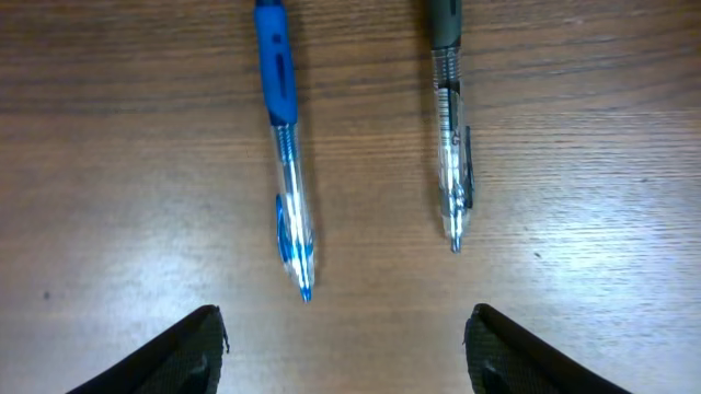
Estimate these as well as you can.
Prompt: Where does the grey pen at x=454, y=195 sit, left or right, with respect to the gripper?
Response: right

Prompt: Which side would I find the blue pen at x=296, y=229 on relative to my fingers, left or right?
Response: left

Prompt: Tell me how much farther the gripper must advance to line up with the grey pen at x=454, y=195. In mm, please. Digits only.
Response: 65

